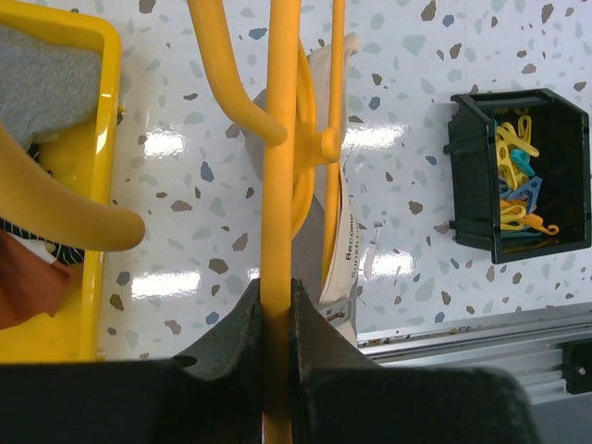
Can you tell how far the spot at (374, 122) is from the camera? approximately 40.4 cm
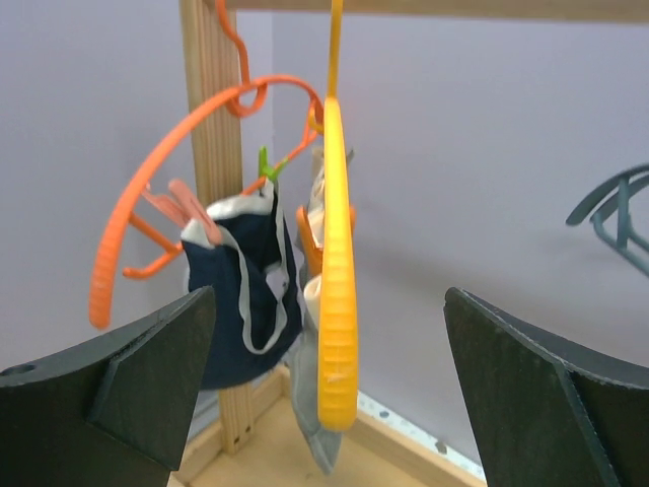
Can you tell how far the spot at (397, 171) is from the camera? approximately 48.5 cm
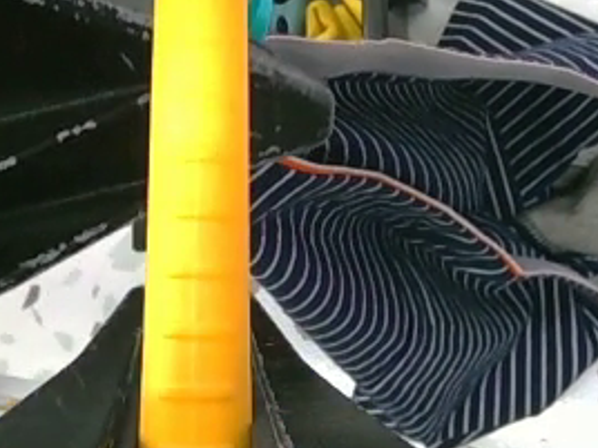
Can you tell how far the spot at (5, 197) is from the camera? approximately 14.8 cm
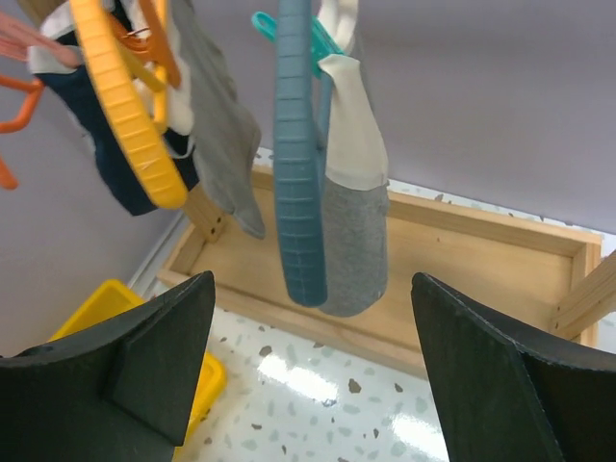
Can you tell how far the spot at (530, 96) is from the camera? approximately 42.7 cm
